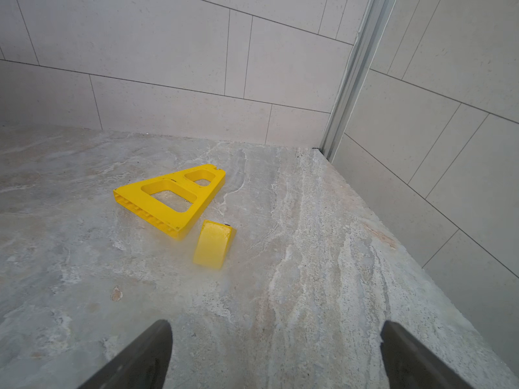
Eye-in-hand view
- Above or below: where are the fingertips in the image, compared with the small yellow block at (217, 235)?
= below
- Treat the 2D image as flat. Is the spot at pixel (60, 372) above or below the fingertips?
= below
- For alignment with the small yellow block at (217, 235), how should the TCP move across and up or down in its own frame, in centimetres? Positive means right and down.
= (-6.1, 3.7)
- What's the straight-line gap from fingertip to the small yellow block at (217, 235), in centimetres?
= 13.9
